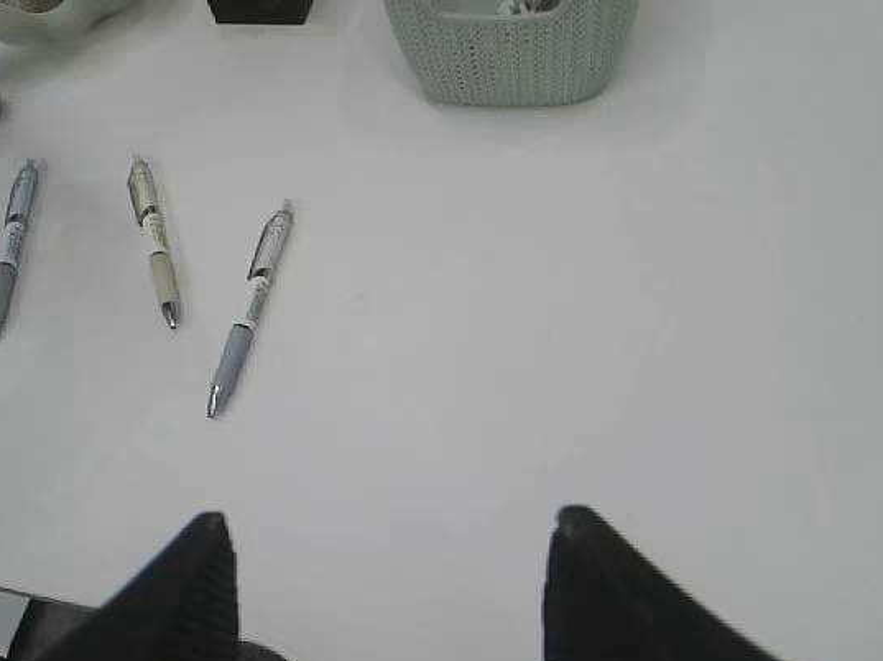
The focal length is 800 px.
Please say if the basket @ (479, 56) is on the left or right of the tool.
Right.
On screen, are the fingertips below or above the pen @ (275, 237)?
Below.
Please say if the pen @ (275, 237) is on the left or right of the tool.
Left.
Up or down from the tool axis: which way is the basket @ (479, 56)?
Up.
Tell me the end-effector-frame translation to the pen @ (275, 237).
Left 5.8 centimeters, then down 5.7 centimeters, then forward 37.0 centimeters.
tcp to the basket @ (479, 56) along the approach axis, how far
39.9 centimeters.
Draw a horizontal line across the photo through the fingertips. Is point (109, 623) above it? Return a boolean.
False.
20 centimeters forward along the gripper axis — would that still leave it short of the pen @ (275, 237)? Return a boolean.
True
